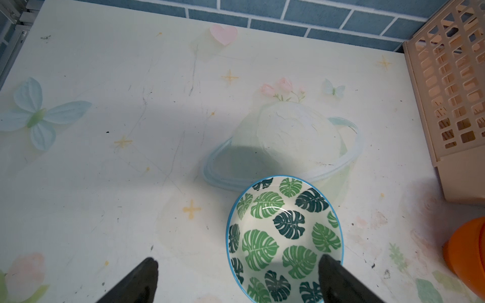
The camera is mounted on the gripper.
**Along the gripper's forward direction, how far do the fingertips have left to the leaf-print bowl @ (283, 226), in metres?**
Roughly 0.097 meters

**gripper has to go left to reach the leaf-print bowl? True or false?**
False

